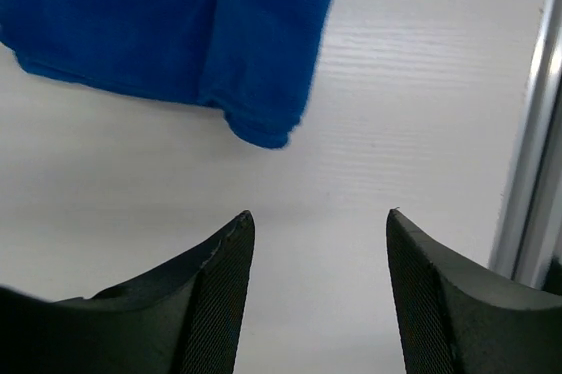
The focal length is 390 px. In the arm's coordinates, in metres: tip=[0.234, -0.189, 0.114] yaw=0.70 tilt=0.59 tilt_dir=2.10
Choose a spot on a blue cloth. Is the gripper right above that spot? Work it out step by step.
Blue cloth: at (170, 11)
Spot straight below the gripper: (301, 148)
Error right in the picture ≈ -0.068 m
Error up in the picture ≈ 0.079 m
Picture right, in the arm's axes = (cos(yaw), sin(yaw)) = (cos(0.70), sin(0.70)) = (0.765, 0.644)
Picture up, in the arm's axes = (-sin(yaw), cos(yaw)) = (-0.644, 0.765)
Move = error right · picture right + error up · picture up = -0.068 · (0.765, 0.644) + 0.079 · (-0.644, 0.765) = (-0.103, 0.017) m
Goal = tip + move = (0.234, -0.189) + (-0.103, 0.017) = (0.131, -0.172) m
Distance to move = √((-0.103)² + 0.017²) = 0.104 m
Lined up (within 0.02 m)? 0.104 ≥ 0.02, so no
